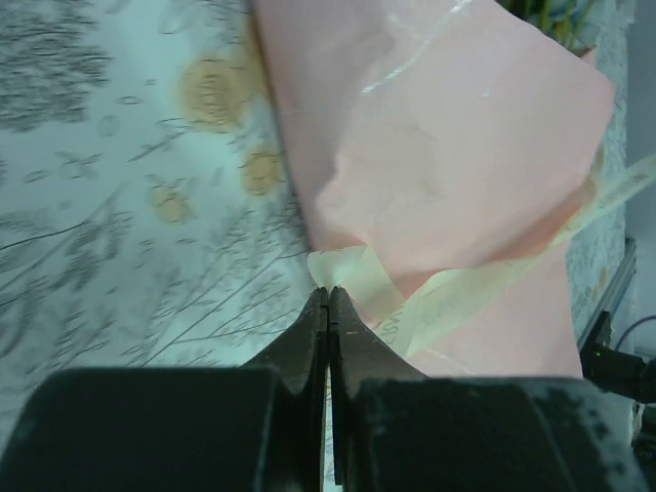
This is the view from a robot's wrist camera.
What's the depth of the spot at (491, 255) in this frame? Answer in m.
0.264
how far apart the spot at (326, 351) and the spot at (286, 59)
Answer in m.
0.128
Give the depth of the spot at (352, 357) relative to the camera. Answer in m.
0.084
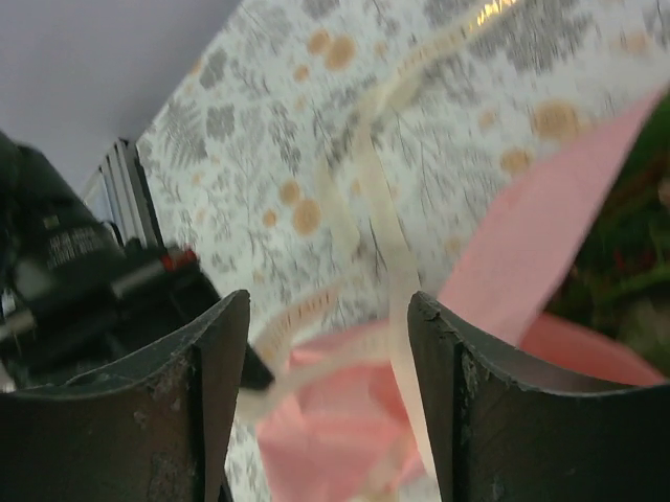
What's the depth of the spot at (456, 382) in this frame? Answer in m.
0.092
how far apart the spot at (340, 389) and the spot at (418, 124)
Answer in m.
0.239
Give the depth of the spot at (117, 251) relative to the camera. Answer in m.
0.229
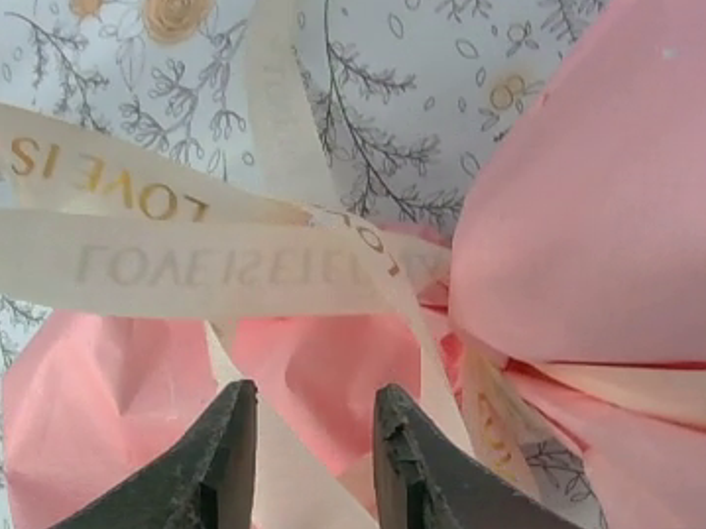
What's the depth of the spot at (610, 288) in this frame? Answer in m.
0.148
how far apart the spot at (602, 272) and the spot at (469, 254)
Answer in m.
0.050
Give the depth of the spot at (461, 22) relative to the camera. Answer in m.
0.300
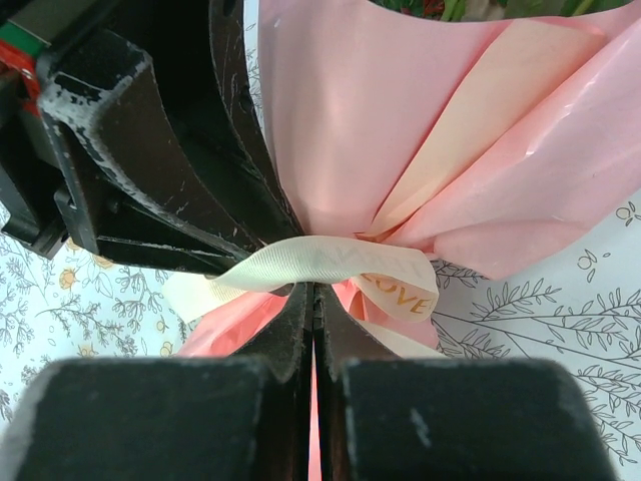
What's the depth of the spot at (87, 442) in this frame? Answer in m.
0.030
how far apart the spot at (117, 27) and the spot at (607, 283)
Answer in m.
0.217
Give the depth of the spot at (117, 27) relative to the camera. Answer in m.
0.084
